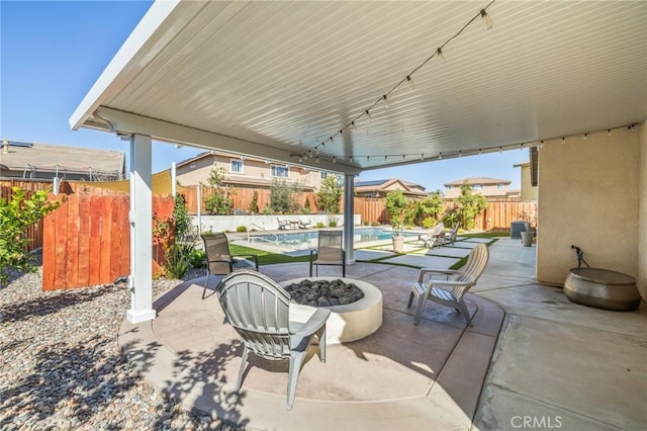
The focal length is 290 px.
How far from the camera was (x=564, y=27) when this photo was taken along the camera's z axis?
89.2 inches

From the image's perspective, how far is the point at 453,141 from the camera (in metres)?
5.57

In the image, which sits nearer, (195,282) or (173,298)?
(173,298)

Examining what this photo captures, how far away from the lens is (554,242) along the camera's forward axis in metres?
5.95

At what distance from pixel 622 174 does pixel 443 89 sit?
4.54m

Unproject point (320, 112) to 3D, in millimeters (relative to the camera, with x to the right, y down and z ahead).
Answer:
(-36, -1476, 4105)

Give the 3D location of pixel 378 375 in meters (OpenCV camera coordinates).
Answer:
(0.53, 1.55, 2.77)

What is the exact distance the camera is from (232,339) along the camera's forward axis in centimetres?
347

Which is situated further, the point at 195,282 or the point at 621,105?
the point at 195,282

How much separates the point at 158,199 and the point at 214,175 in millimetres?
14128

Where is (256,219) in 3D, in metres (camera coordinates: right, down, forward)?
(-4.44, 0.23, 18.86)

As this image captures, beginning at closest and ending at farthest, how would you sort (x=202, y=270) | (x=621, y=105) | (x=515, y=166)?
(x=621, y=105), (x=202, y=270), (x=515, y=166)

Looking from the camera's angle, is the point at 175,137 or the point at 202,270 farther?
the point at 202,270

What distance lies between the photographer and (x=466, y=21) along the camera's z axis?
2.20m

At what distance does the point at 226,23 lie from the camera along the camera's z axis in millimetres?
2127

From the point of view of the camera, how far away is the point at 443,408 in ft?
7.57

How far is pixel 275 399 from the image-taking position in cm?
239

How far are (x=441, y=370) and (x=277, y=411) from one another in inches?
64.9

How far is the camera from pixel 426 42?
246 cm

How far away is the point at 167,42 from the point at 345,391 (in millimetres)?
3210

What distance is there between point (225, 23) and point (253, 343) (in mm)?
2599

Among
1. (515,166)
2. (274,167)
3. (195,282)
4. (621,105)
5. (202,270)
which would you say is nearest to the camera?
(621,105)

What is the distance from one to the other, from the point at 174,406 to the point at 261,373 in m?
0.76
